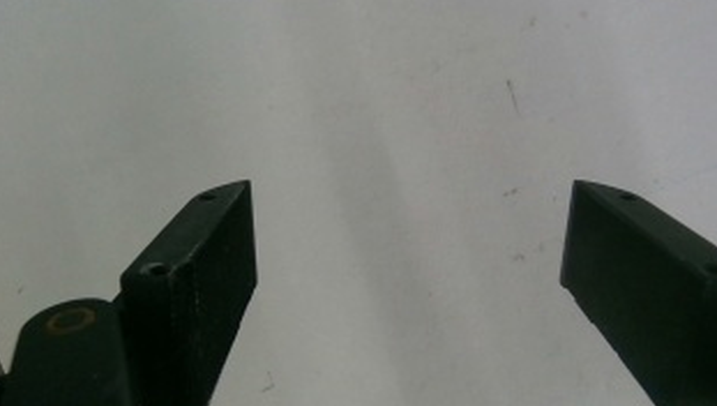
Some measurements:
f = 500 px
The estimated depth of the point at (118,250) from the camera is 20.6 centimeters.
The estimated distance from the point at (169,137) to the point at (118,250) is 5.1 centimeters.
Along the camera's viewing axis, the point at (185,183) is 20.4 centimeters out.
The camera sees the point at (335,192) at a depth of 20.5 centimeters.
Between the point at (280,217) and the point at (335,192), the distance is 2.5 centimeters.
